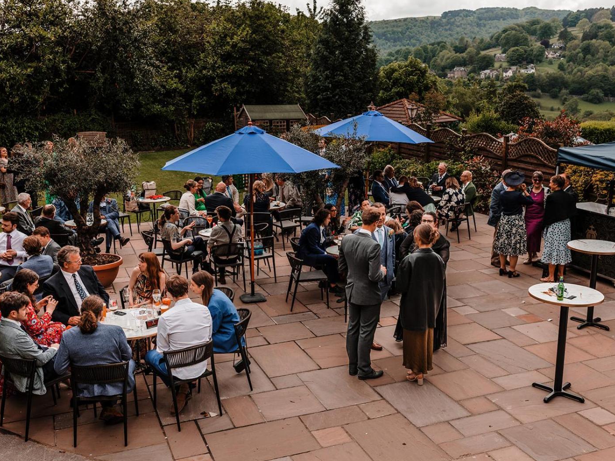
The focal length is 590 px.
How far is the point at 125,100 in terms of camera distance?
78.5 feet

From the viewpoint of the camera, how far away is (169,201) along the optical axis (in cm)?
1600

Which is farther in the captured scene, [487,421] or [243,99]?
[243,99]

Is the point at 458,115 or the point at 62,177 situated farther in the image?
the point at 458,115

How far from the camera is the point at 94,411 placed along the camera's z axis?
5234 millimetres

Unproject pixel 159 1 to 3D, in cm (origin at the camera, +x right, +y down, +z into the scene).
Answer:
(-679, -1051, 2751)

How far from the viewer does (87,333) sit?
4740 mm

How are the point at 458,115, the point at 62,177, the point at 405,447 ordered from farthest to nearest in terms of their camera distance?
1. the point at 458,115
2. the point at 62,177
3. the point at 405,447

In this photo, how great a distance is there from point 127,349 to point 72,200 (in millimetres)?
3974

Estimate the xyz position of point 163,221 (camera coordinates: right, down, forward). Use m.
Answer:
(-2.06, -0.13, 8.54)

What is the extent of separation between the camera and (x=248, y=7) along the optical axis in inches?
1078

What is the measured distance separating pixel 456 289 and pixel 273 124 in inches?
560

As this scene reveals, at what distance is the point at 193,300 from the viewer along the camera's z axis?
8414 millimetres

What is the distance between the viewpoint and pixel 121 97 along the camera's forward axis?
2384 cm

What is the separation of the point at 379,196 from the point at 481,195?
12.8 feet

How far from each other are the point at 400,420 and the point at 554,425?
1.30 m

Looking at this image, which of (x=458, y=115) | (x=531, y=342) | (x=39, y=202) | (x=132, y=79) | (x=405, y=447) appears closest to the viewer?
(x=405, y=447)

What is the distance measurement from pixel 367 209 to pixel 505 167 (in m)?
8.78

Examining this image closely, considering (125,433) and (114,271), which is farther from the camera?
(114,271)

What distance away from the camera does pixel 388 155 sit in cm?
1733

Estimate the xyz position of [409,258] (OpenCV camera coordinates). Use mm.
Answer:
(935, 253, 5404)

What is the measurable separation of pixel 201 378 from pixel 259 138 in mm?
3466

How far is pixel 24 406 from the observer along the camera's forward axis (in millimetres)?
5422
